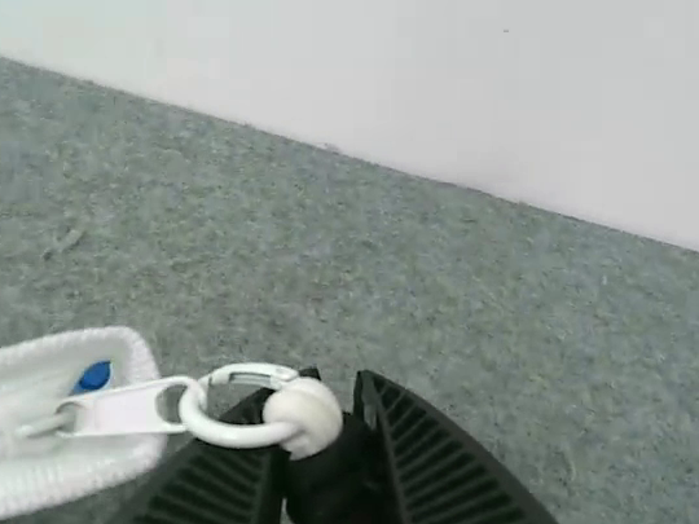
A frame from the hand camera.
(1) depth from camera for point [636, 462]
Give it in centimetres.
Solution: 33.1 cm
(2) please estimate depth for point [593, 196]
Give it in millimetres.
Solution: 472 mm
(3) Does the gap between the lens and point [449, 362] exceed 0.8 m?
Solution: No
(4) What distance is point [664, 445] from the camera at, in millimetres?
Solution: 342 mm
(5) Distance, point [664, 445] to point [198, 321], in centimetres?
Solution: 28.7 cm
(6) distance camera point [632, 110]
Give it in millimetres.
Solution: 414 mm
